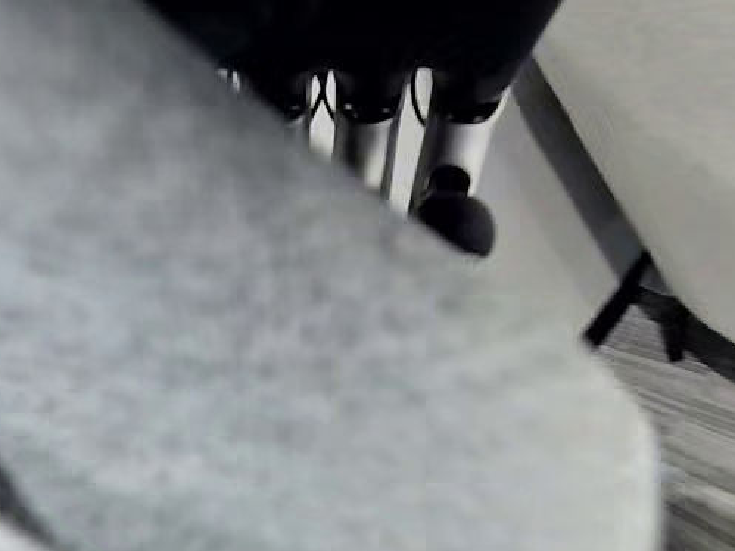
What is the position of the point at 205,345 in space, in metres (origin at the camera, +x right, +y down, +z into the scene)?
(-0.021, 0.009, 0.058)

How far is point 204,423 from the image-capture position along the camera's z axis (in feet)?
0.195

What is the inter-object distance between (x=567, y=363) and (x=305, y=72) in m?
0.070

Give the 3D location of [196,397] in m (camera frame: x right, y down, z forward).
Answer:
(-0.023, 0.016, 0.059)

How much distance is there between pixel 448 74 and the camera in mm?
92

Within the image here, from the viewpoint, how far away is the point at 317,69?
85 mm

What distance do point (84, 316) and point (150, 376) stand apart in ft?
0.038

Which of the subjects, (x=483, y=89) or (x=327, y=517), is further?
(x=483, y=89)

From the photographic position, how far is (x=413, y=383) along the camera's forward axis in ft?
0.204

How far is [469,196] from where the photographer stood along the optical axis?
0.121 metres

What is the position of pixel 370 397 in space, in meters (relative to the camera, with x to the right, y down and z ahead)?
(0.000, 0.016, 0.062)

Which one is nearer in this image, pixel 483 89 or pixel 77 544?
pixel 77 544

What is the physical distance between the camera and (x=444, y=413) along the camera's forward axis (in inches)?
2.50

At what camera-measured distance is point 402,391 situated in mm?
62

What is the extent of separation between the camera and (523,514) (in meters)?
0.068

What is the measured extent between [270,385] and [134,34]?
45 millimetres

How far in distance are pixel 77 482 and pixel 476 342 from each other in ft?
0.196

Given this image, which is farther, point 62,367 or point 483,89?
point 483,89

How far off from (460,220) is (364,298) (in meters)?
0.059

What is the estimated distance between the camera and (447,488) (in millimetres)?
65

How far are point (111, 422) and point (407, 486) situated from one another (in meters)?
0.042
